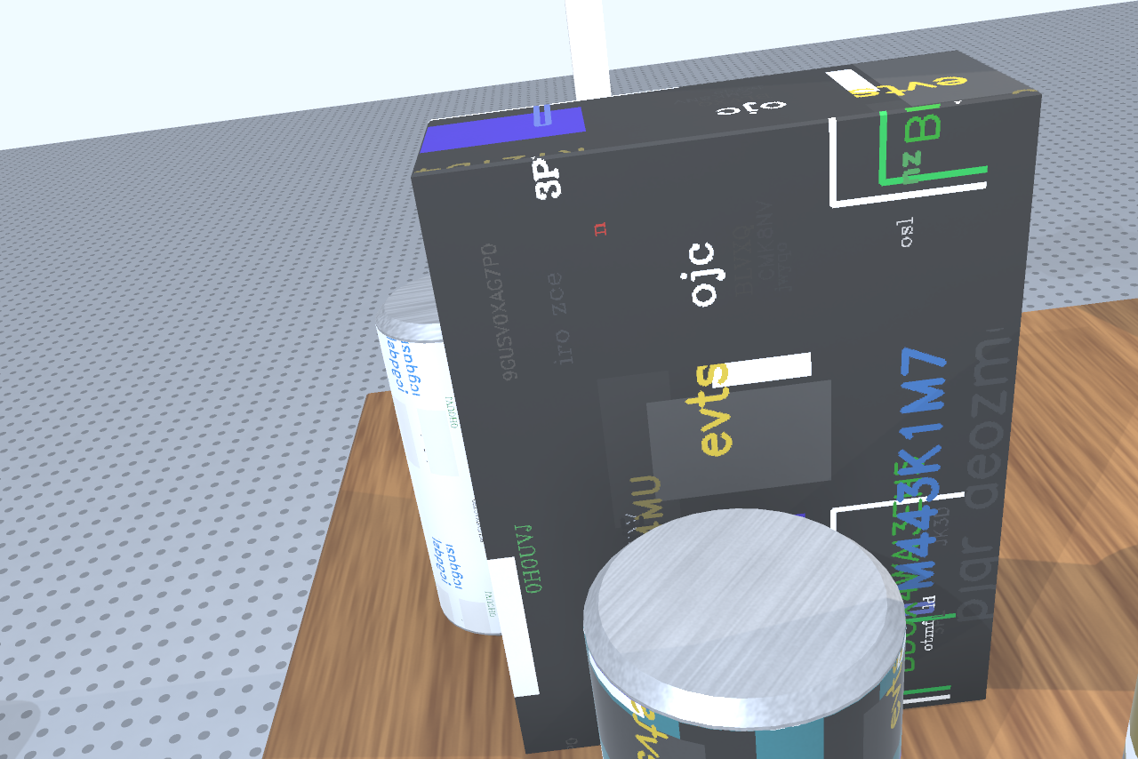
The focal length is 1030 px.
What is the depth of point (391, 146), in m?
3.985
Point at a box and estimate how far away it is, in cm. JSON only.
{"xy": [737, 338], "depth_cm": 27.6}
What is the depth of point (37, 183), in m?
4.146
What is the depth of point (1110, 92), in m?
3.450
